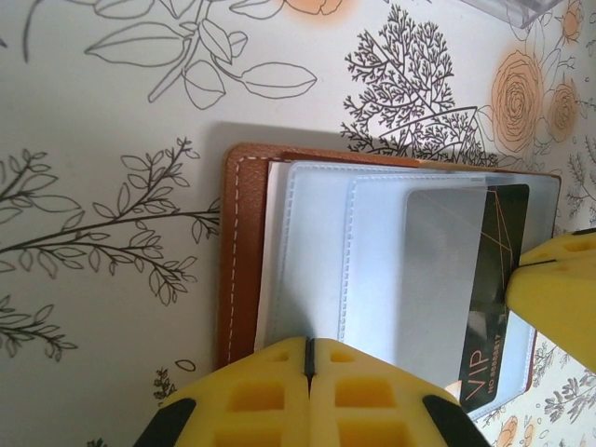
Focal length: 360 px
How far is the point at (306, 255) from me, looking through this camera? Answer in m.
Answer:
0.086 m
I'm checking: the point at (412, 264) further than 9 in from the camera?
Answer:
no
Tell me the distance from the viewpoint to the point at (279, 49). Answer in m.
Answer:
0.085 m
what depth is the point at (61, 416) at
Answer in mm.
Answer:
71 mm
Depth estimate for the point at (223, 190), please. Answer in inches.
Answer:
3.1 in
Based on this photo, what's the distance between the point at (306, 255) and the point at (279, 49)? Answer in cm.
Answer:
4.9 cm
